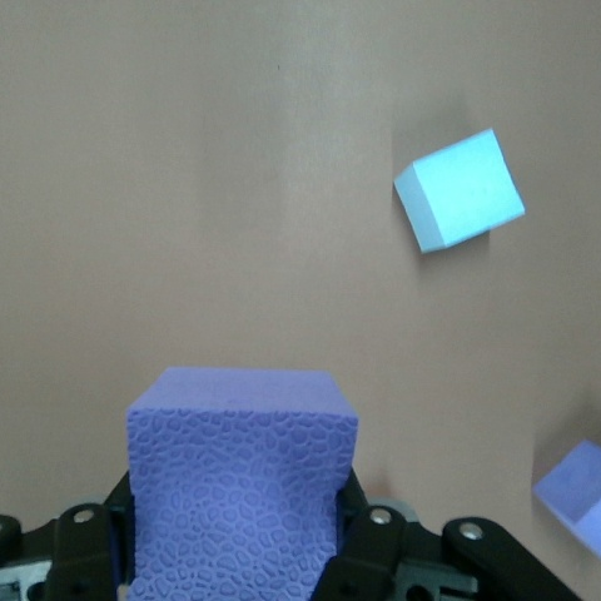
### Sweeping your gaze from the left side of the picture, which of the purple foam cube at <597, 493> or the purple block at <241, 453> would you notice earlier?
The purple block

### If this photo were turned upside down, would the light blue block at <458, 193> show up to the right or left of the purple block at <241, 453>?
Left

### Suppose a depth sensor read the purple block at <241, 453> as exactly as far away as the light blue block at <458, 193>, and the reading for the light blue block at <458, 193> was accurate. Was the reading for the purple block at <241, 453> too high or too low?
Too high

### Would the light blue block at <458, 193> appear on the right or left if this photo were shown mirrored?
Left

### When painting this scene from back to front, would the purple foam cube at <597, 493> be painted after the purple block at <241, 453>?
No

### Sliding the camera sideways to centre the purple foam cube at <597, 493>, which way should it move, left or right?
Right

